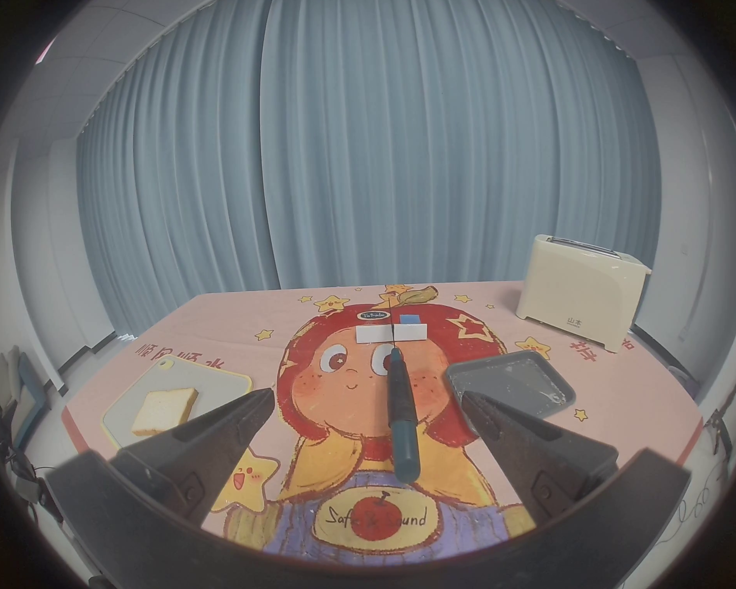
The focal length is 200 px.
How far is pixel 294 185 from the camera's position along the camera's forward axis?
896 millimetres

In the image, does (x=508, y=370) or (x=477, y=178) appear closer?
(x=508, y=370)

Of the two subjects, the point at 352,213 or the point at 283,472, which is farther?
the point at 352,213

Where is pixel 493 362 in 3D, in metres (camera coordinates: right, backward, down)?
(0.177, -0.246, 0.096)

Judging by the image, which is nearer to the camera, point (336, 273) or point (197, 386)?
point (197, 386)

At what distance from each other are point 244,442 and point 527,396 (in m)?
0.284

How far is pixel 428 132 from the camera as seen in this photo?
0.740 metres

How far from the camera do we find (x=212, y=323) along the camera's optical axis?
0.407 m

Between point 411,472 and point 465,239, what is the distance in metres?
1.050

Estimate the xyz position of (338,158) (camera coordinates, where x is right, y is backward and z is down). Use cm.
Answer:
(-14.5, -85.3, -65.5)

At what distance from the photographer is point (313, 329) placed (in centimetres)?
37.7

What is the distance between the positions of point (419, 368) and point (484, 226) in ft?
3.261

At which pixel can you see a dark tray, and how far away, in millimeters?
(505, 385), 213 millimeters

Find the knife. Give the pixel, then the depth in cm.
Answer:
(401, 408), 15.2 cm

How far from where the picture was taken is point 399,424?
14.3 centimetres

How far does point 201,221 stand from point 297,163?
2.363 ft

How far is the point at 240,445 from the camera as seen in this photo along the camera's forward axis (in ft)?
0.205

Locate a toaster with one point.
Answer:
[582, 287]

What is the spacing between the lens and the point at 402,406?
15.3 cm

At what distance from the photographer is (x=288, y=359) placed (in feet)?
0.980
